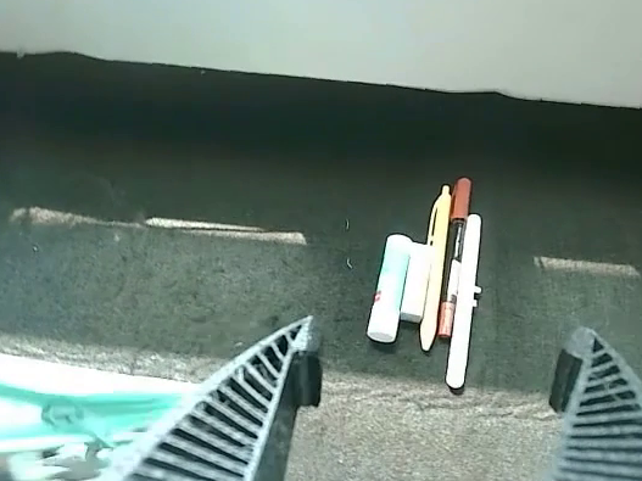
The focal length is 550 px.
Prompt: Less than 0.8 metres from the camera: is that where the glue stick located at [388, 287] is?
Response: yes

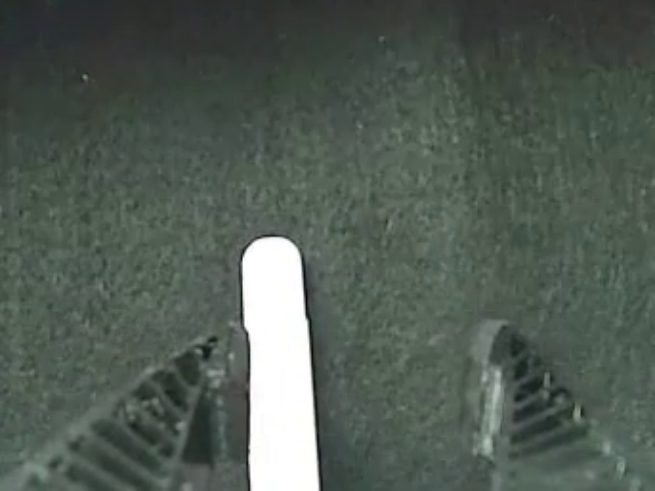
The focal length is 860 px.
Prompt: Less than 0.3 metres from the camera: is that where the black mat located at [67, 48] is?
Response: yes

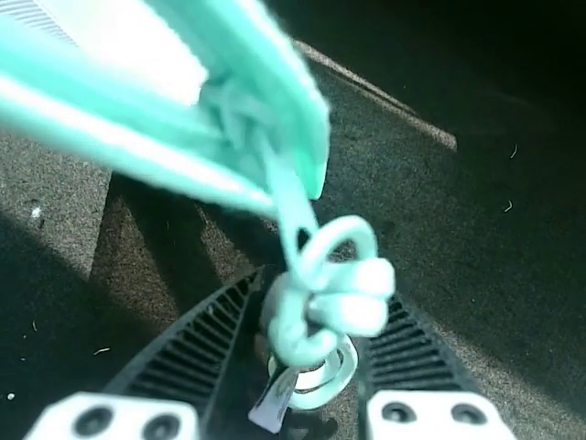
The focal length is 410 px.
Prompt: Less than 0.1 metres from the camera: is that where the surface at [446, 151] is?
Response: no

